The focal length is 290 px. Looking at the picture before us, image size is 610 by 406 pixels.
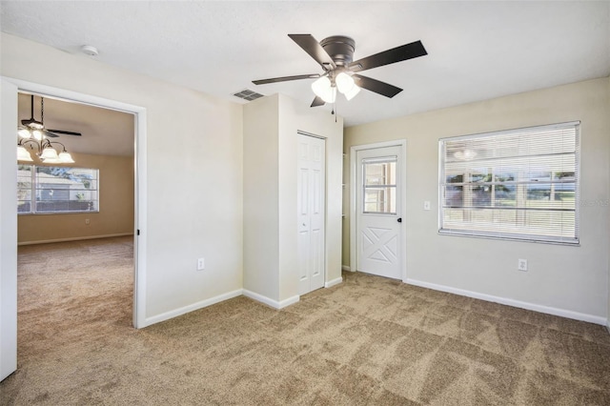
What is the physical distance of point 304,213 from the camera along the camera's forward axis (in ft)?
12.2

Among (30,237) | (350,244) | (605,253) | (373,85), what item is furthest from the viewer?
(30,237)

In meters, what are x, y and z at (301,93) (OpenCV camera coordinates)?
(-0.04, -1.24, 3.31)

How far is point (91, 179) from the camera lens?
8.22 meters

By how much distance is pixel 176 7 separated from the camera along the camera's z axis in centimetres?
178

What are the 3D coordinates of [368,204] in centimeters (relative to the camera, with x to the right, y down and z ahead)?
(103, 2, 473)

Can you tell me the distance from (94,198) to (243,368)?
27.5 feet

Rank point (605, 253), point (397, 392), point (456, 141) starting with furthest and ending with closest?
point (456, 141) > point (605, 253) > point (397, 392)

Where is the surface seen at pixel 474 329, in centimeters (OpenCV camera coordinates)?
(162, 121, 279)

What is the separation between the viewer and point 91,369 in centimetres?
214

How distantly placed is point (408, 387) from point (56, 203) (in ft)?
30.6

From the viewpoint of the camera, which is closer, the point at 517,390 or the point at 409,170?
the point at 517,390

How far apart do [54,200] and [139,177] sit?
693cm

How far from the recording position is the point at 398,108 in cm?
382

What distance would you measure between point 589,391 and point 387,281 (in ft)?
8.04

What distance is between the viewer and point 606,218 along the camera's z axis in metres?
2.85

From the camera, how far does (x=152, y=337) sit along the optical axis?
2613 mm

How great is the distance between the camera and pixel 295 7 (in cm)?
177

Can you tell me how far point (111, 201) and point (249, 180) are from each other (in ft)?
23.0

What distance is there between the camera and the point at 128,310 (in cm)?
322

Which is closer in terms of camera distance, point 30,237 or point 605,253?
point 605,253

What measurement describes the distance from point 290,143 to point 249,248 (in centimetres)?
139
